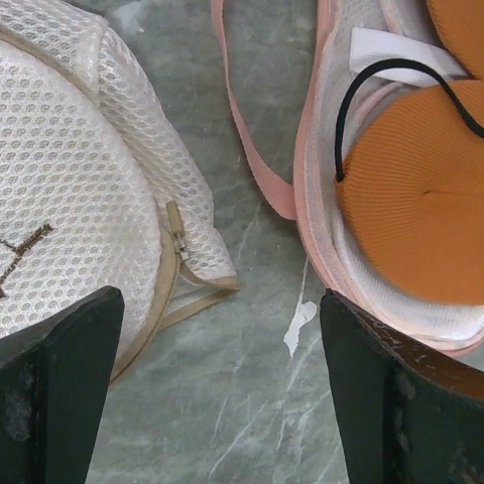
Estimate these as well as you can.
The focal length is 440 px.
To bring the tool in line with the bag at (11, 194), nudge it left.
Taken left-right from the claw, the pink strap at (278, 194) is located 2.6 cm to the right.
Along where the gripper points, the separation between its tips and the bag at (11, 194) is 3.8 cm.
Along the gripper's pointing direction, the pink strap at (278, 194) lies ahead of the fingertips by 7.9 cm.
